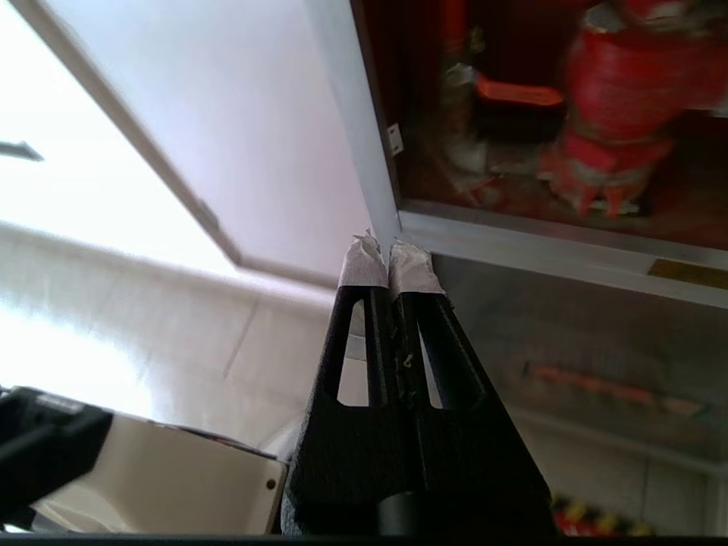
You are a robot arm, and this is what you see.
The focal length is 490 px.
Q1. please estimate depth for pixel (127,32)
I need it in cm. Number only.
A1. 79.0

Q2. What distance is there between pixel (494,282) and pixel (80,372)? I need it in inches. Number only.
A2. 65.8

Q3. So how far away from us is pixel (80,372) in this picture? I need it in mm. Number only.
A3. 1757

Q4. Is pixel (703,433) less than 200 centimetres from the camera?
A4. yes

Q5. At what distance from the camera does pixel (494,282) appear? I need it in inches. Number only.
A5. 25.3

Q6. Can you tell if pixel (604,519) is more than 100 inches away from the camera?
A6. no

